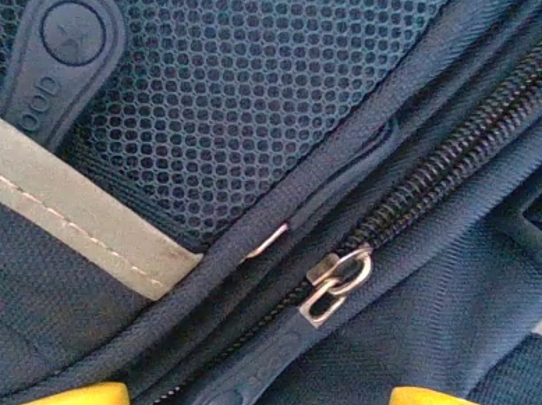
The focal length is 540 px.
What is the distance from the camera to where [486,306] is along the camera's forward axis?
12.3 centimetres

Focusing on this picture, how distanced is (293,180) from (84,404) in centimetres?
4.9

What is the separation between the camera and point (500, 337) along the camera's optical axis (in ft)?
0.404

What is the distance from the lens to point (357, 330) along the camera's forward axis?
116mm

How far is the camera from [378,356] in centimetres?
11.5

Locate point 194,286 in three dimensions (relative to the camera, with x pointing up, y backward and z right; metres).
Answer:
(-0.014, -0.091, -0.013)

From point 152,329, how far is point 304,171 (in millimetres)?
37

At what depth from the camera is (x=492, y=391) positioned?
0.140 metres

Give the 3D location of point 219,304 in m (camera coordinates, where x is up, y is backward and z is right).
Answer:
(-0.019, -0.099, -0.010)

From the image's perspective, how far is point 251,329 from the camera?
0.102 meters

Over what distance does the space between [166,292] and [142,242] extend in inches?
0.40

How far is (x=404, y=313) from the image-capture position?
0.380ft

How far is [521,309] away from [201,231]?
7.9 centimetres

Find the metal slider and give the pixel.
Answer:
(333, 283)

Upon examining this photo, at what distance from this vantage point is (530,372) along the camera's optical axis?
0.470ft
